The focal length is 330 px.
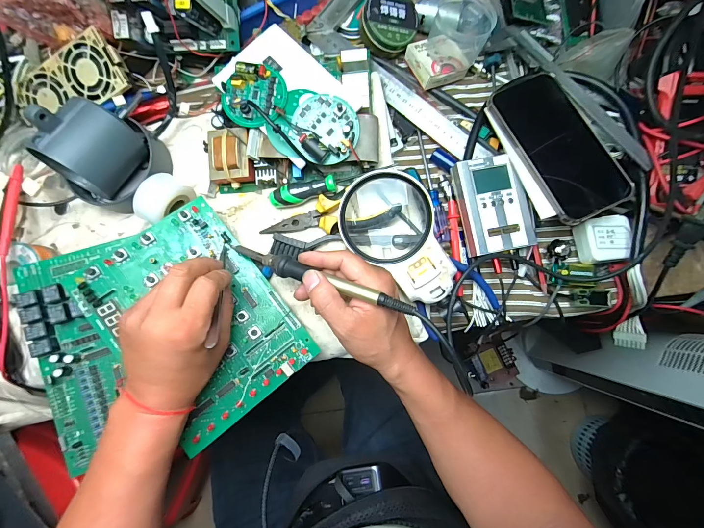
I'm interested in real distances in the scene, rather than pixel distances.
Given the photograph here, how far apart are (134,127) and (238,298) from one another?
228mm

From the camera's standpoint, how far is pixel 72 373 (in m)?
0.35

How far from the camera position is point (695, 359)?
1.774 feet

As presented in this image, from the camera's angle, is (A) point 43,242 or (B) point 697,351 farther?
(B) point 697,351

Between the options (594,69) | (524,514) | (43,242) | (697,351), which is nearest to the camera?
(524,514)

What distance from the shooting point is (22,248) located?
1.227 feet

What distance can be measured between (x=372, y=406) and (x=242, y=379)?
10.00 inches

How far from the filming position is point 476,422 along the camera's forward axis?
0.32m

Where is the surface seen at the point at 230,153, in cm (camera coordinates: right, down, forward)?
(-13.5, -12.3, 36.9)

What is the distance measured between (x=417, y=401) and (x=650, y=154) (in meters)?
0.33

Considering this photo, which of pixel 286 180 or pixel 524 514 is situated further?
pixel 286 180

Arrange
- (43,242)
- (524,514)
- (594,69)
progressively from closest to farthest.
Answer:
(524,514) < (594,69) < (43,242)

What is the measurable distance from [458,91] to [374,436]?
1.629 ft

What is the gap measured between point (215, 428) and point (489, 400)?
0.89 meters

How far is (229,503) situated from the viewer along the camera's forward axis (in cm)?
49.0

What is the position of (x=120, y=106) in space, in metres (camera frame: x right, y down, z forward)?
(-0.263, -0.179, 0.376)

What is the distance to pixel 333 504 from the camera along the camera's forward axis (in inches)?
15.37

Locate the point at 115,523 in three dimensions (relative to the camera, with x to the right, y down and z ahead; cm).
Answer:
(-18.0, 19.8, 25.2)

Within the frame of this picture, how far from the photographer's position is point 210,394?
0.33 m

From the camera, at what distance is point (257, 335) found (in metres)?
0.35

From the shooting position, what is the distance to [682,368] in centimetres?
55.2

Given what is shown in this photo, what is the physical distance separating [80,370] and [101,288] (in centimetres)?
9.6

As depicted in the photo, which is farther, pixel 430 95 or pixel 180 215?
pixel 430 95
